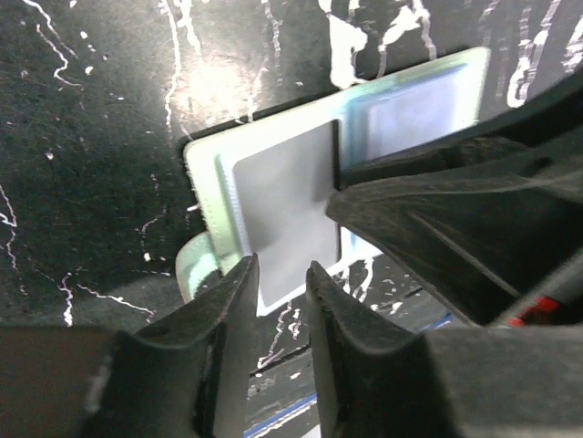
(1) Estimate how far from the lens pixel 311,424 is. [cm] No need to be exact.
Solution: Maybe 31 centimetres.
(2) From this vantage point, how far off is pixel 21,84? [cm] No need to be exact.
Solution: Maybe 10 centimetres.
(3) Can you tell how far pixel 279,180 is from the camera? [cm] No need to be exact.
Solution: It's roughly 15 centimetres from the lens.
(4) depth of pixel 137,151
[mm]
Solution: Roughly 123 millimetres.
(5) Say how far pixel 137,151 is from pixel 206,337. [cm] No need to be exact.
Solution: They're about 8 centimetres apart.
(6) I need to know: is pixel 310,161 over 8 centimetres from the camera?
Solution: yes
